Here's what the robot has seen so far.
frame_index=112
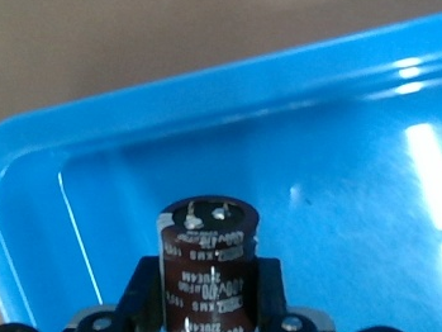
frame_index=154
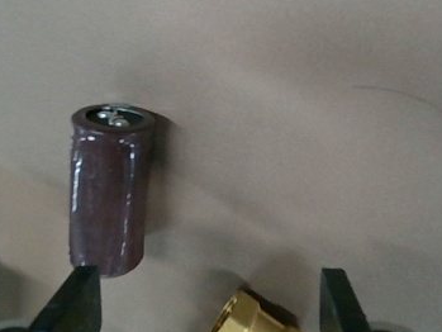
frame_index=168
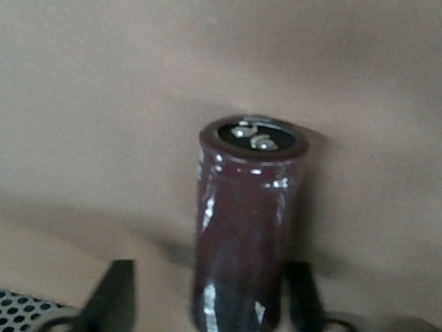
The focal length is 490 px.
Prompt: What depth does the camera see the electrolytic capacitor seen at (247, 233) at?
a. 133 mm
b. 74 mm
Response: a

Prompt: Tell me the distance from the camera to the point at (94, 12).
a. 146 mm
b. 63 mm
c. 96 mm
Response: a

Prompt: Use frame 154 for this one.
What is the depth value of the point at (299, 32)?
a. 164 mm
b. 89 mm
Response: a

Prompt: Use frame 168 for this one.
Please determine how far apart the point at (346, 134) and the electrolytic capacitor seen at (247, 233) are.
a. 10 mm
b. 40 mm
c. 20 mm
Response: b

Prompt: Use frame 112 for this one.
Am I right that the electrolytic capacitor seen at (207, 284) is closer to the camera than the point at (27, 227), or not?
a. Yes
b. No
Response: a

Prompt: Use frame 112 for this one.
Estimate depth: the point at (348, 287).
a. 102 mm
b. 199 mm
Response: b

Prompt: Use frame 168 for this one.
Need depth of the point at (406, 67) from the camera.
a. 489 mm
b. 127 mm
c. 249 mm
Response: b

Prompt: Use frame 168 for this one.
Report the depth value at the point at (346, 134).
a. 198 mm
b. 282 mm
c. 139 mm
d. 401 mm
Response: c

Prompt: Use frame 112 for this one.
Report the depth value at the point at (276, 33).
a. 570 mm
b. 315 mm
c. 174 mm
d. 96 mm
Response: c

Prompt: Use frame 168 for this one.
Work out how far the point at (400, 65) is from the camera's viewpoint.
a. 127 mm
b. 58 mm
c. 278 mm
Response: a

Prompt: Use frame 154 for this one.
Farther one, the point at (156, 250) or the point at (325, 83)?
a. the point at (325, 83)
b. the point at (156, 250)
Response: b

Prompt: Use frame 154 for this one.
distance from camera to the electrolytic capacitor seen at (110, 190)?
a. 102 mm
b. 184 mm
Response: b

